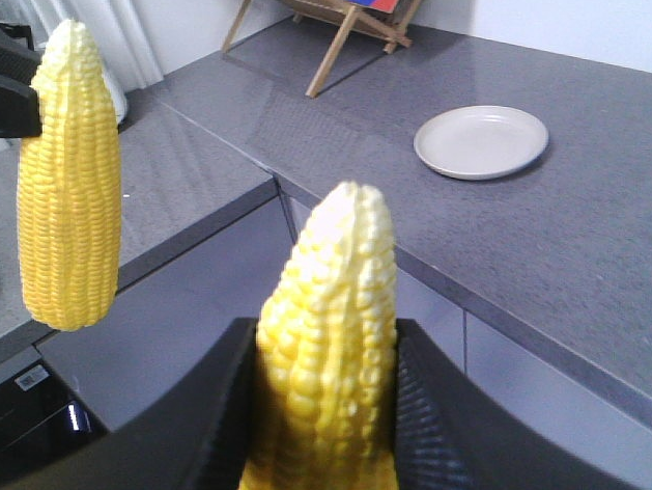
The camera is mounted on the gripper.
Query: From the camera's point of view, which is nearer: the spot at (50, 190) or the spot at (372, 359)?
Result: the spot at (372, 359)
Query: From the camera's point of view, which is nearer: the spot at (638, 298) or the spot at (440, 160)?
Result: the spot at (638, 298)
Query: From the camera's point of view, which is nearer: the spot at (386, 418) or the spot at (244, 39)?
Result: the spot at (386, 418)
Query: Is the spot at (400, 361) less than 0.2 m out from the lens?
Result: yes
